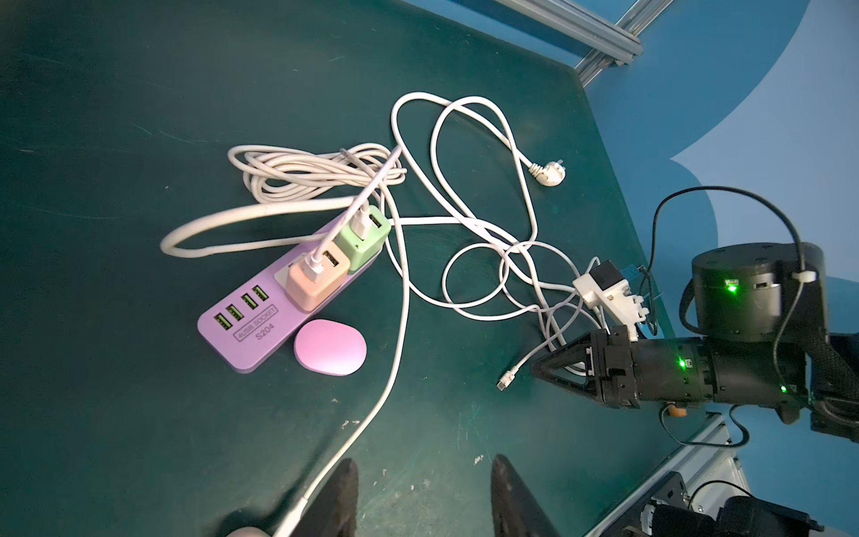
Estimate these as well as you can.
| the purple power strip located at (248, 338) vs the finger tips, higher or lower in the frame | higher |
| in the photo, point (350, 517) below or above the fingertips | below |
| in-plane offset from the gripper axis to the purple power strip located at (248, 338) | left 5.0 inches, down 1.5 inches |
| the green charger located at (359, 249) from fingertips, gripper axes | left 1.9 inches, up 0.5 inches, forward 6.1 inches |
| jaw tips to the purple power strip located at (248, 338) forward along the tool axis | 4.7 inches |
